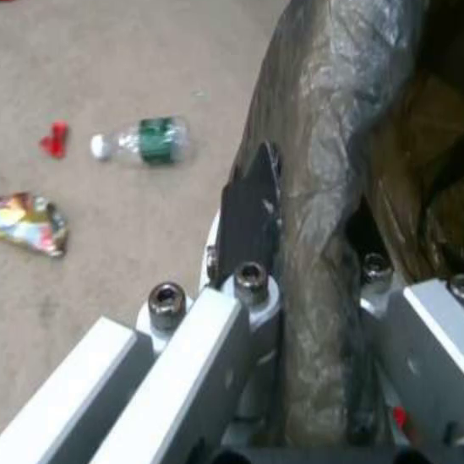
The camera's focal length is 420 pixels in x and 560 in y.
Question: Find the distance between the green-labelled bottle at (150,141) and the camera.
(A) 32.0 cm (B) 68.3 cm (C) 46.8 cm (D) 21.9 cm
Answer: B

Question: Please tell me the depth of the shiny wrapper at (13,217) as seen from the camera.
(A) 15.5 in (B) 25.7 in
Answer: B

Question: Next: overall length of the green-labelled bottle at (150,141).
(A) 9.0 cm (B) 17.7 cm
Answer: B

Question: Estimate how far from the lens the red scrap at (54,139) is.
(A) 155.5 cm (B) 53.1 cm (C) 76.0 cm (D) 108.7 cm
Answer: C

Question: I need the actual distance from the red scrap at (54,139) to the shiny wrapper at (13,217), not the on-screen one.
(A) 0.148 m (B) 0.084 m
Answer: A

